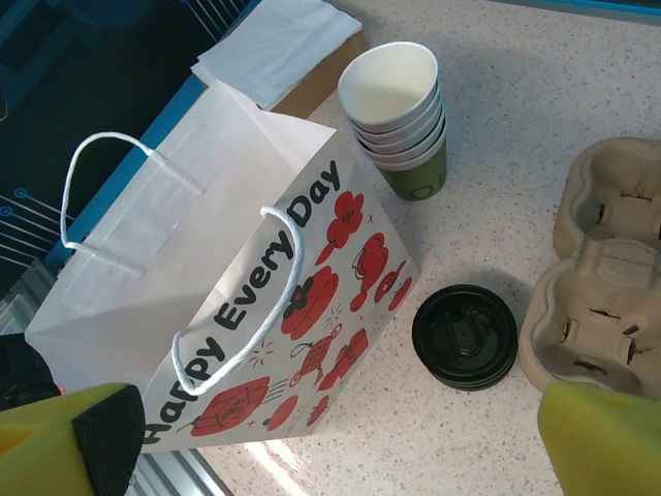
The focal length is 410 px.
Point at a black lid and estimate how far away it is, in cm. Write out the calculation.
Location: (465, 328)
Endpoints: (464, 285), (464, 390)
Span in pixels = 390 - 285 = 105 px
True span ≈ 9.3 cm
Depth = focal length · true span / span in pixels = 410 · 9.3 / 105 = 36.3 cm
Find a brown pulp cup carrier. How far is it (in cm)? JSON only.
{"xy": [591, 330], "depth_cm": 32.0}
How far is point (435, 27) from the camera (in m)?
0.58
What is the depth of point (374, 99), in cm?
36.1
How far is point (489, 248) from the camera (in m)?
0.43
